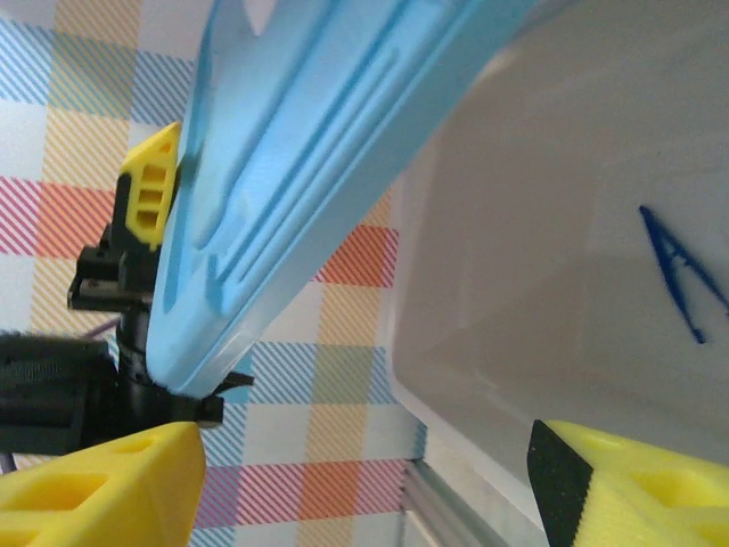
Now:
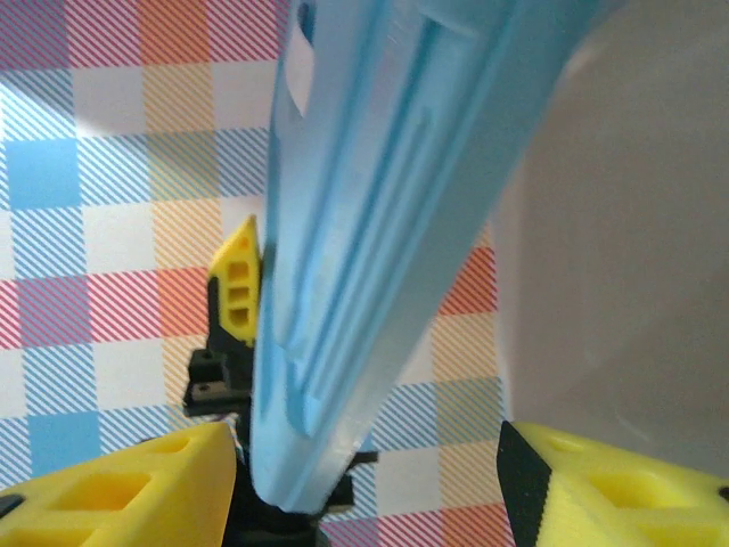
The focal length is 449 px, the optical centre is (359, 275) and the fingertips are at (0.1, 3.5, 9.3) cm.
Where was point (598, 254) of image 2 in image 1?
[483, 236]
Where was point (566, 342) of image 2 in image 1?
[446, 304]
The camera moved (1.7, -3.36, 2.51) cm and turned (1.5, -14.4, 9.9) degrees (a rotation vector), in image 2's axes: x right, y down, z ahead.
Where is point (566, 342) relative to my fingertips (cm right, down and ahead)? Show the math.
In image 1: (446, 304)
Lens distortion: small
Without the rotation = (446, 304) rotated by (-1.5, 14.4, -9.9) degrees = (577, 292)
Parallax in y = 292 - 342 = -50 px
Pixels from centre = 292 - 275 = 17 px
Depth = (focal length * move down - pixels from centre * move ahead) / parallax = (449 * (-3.36) - 17 * 2.51) / (-50) = (-1508.64 - 42.67) / (-50) = -1551.31 / (-50) = 31.0 cm
Right of the camera = (x - centre x) * depth / focal length = (566 - 359) * 31.0 / 449 = 14.3 cm
Down from the camera = (y - centre y) * depth / focal length = (342 - 275) * 31.0 / 449 = 4.6 cm
From the fingertips = (right, down, depth) - fingertips = (14.3, 4.6, 31.0) - (0.1, 3.5, 9.3) = (14.2, 1.1, 21.7) cm
If I closed now, would that point be between the fingertips? no
